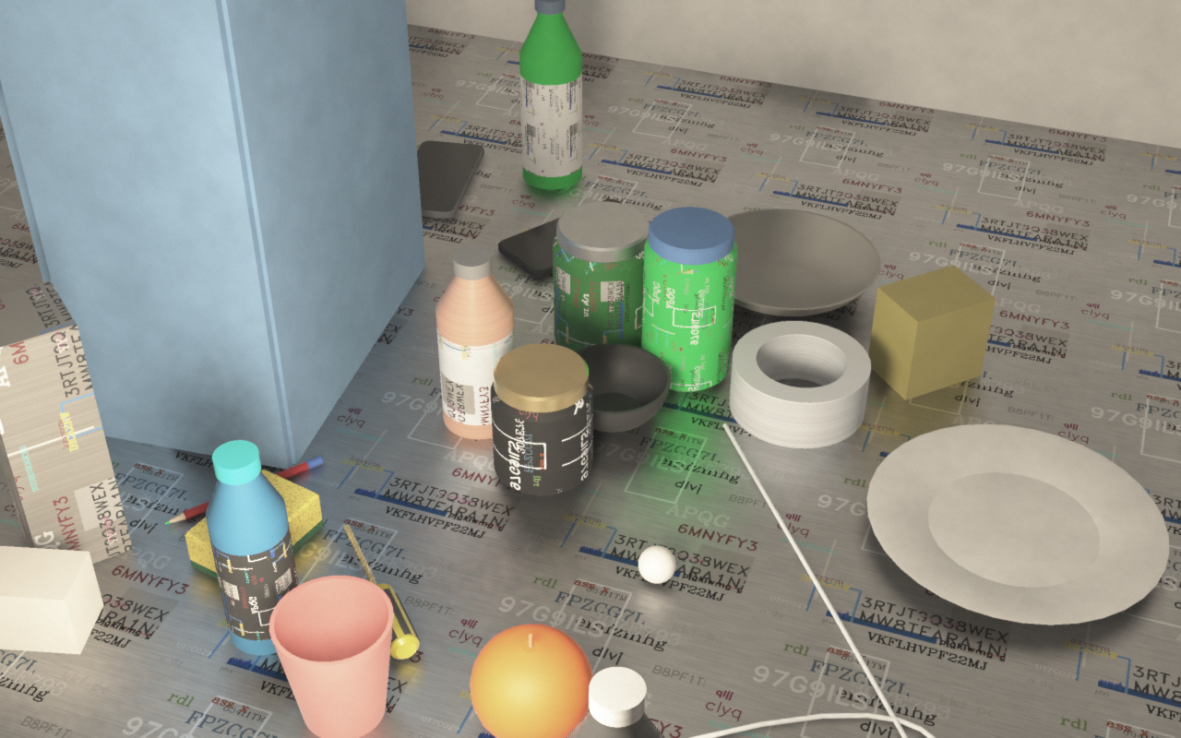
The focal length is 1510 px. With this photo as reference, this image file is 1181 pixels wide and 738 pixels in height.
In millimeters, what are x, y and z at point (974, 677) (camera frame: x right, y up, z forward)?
(267, -215, 1048)

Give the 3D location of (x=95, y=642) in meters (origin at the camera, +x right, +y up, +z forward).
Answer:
(-0.353, -0.195, 1.073)

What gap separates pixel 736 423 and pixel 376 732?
0.423 meters

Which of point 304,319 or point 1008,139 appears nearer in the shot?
point 304,319

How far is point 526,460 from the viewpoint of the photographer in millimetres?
1171

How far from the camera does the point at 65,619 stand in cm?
104.3

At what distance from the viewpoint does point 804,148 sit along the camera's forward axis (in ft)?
5.446

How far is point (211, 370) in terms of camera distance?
46.50 inches

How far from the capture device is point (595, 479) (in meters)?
1.215

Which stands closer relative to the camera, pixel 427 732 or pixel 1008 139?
pixel 427 732

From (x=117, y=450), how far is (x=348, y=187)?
28.9 centimetres

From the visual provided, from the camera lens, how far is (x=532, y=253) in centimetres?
147.1

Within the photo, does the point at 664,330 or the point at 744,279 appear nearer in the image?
the point at 664,330

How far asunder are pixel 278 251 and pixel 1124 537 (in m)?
0.677

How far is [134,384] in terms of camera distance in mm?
1213

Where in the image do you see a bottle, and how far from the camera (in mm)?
(551, 101), 1524 mm

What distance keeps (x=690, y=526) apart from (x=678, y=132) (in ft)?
2.123

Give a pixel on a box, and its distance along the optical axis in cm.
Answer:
(54, 431), 105.8 cm

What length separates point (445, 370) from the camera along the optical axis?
4.028 feet
